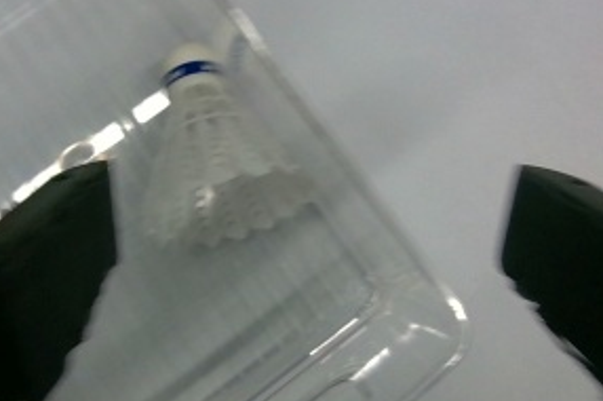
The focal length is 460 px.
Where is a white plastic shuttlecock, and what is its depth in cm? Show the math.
Location: (228, 186)
Endpoints: (146, 199), (253, 117)
Span in the image = sqrt((253 - 146)^2 + (199 - 117)^2) = 135 px
Real span: about 5.9 cm
Distance = focal length * real span / span in the image = 460 * 5.9 / 135 = 20.1 cm
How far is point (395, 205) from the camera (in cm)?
20.5
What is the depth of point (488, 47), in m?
0.215
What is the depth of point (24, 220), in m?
0.071
